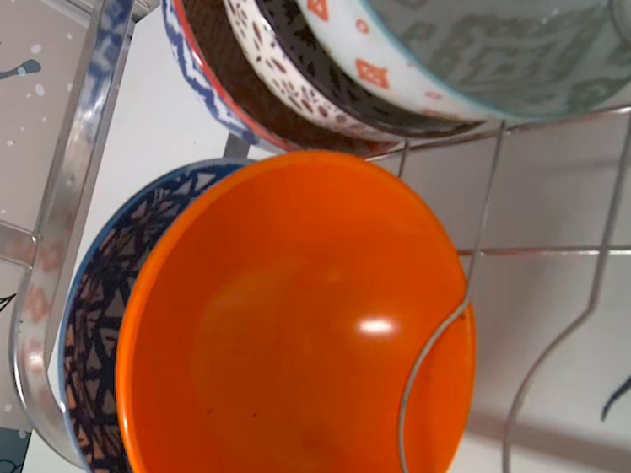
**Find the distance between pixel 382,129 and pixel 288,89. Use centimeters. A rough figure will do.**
Approximately 3 cm.

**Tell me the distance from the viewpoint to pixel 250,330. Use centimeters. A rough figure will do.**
Approximately 18 cm.

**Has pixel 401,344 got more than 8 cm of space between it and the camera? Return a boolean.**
True

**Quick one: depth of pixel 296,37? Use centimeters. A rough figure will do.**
Approximately 17 cm.

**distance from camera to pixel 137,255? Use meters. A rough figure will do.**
Approximately 0.16 m.

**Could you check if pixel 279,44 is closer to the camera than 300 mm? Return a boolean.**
True

